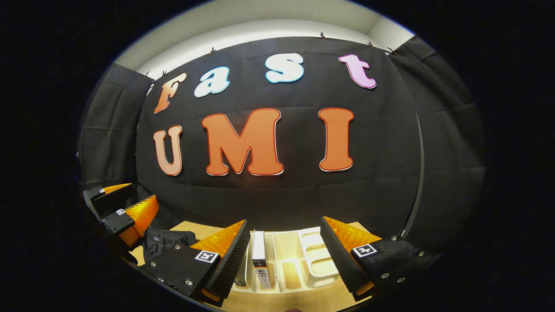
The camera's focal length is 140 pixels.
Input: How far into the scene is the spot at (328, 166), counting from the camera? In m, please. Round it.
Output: Roughly 0.56 m.
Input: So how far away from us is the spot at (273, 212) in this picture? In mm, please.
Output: Roughly 629 mm.
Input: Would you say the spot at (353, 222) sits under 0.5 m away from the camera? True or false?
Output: False.
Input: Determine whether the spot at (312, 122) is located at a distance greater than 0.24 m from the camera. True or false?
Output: True.
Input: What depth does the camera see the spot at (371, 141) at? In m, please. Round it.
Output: Roughly 0.54 m.
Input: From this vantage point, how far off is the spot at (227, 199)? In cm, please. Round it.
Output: Roughly 62 cm.
